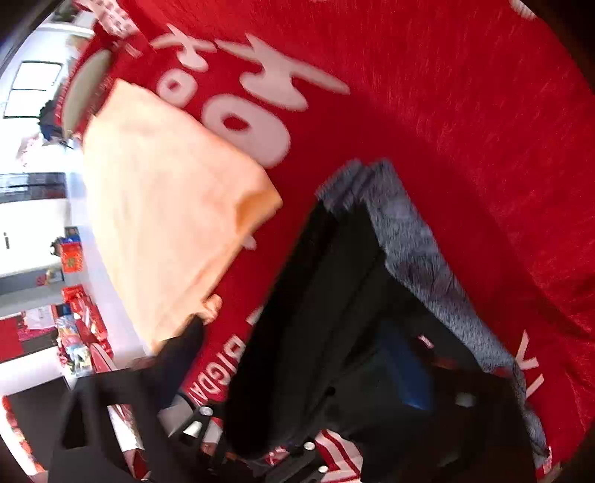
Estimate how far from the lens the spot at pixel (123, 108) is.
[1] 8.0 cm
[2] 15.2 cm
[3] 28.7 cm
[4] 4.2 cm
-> [3]
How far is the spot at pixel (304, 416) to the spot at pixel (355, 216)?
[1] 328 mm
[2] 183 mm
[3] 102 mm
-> [2]
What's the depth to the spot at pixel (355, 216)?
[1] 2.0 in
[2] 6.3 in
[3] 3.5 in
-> [2]
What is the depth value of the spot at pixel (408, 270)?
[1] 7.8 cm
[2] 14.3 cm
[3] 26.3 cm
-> [2]
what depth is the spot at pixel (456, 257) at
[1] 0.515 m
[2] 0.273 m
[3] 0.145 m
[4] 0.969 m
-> [3]
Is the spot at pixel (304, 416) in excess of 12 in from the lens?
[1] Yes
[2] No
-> [2]
